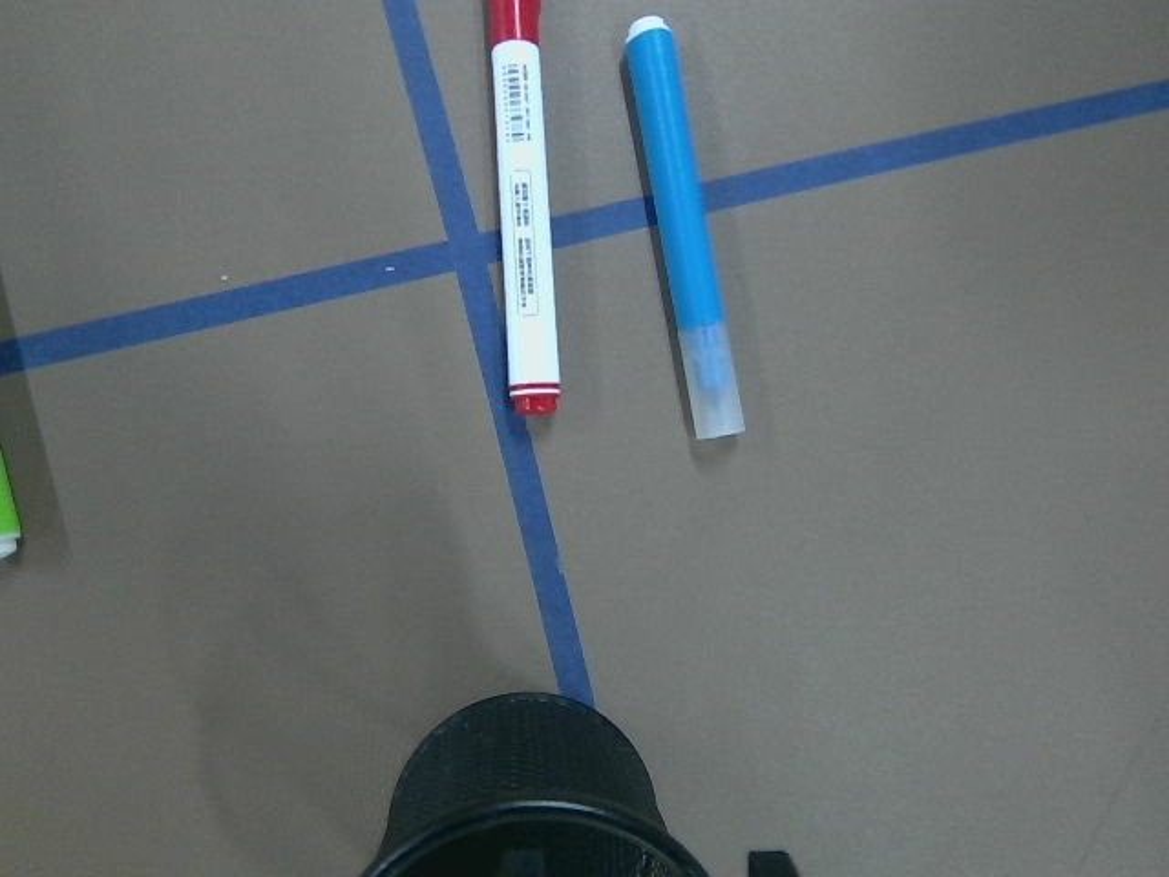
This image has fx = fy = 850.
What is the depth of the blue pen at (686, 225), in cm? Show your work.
Physical size ≈ 1.4 cm
Endpoints: (658, 231), (703, 223)
Size in the image = √((703 - 658)² + (231 - 223)²) = 46 px
Distance from the camera = focal length · physical size / size in the image = 850 · 1.4 / 46 = 25.9 cm
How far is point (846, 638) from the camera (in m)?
0.275
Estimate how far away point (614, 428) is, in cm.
27.1
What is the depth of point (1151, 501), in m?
0.287
